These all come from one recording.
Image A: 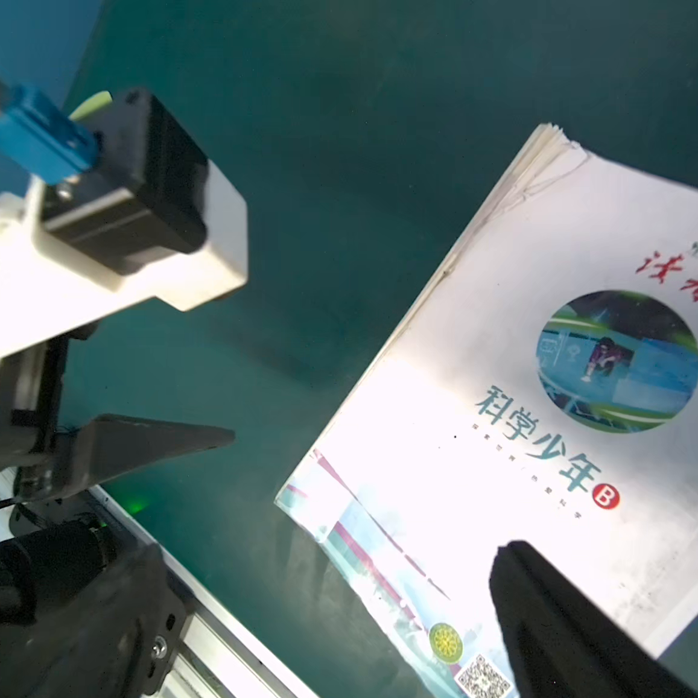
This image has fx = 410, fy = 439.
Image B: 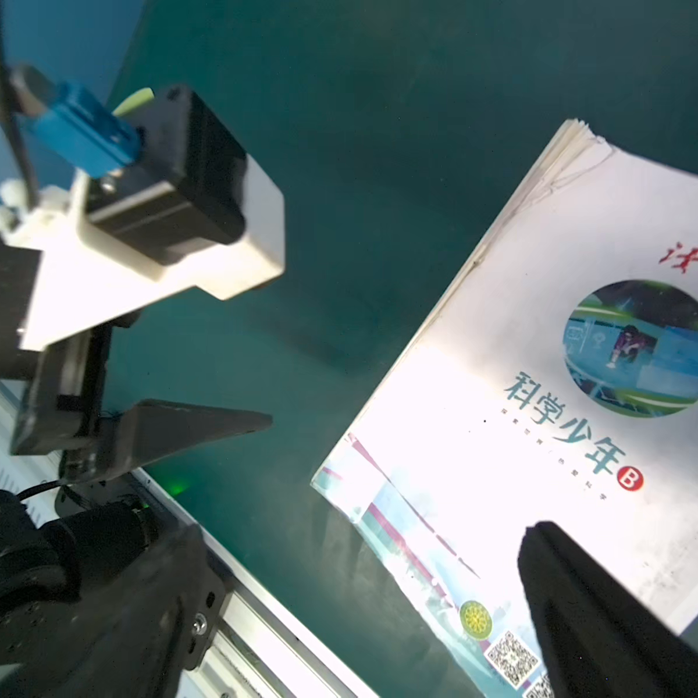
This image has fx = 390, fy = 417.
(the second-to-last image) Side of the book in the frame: right.
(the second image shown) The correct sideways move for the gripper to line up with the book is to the right.
